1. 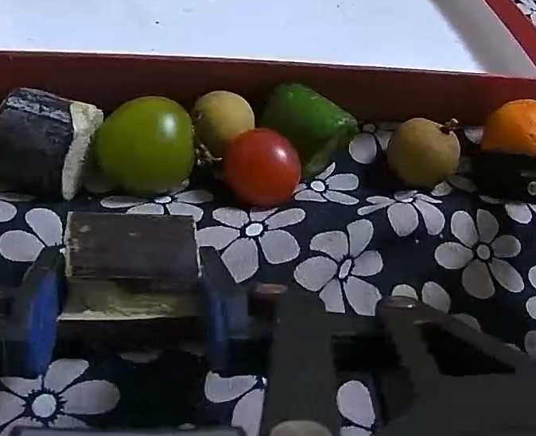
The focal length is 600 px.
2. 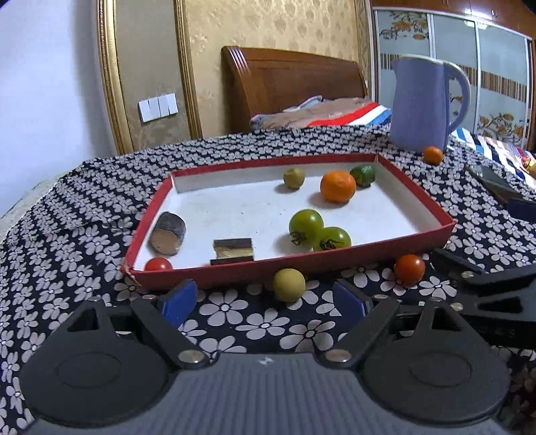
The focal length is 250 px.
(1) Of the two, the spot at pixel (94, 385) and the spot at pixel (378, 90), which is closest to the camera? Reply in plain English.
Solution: Looking at the spot at pixel (94, 385) and the spot at pixel (378, 90), what sits nearer the lens is the spot at pixel (94, 385).
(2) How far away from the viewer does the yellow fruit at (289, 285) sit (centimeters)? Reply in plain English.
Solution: From the viewpoint of this photo, the yellow fruit at (289, 285) is 18.3 centimeters away.
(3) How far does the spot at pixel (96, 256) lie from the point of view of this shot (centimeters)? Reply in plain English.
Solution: The distance between the lens and the spot at pixel (96, 256) is 25.3 centimeters.
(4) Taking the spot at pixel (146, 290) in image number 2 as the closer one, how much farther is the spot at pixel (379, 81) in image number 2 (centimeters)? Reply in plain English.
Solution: Relative to the camera, the spot at pixel (379, 81) in image number 2 is deeper than the spot at pixel (146, 290) in image number 2 by 266.2 centimeters.
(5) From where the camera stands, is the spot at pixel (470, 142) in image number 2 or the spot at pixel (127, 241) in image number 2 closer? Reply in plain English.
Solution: Between the spot at pixel (470, 142) in image number 2 and the spot at pixel (127, 241) in image number 2, the lens is nearest to the spot at pixel (127, 241) in image number 2.
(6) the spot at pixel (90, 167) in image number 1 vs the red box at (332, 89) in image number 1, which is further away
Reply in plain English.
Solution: Comparing the red box at (332, 89) in image number 1 and the spot at pixel (90, 167) in image number 1, the more distant object is the red box at (332, 89) in image number 1.
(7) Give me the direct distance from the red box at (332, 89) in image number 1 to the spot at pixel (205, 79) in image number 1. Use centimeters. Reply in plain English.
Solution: The red box at (332, 89) in image number 1 and the spot at pixel (205, 79) in image number 1 are 5.3 centimeters apart.
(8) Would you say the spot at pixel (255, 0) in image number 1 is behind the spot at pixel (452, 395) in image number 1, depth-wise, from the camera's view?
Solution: Yes
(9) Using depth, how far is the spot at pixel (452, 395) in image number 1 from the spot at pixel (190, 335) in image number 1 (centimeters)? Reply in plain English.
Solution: The Euclidean distance from the spot at pixel (452, 395) in image number 1 to the spot at pixel (190, 335) in image number 1 measures 8.4 centimeters.
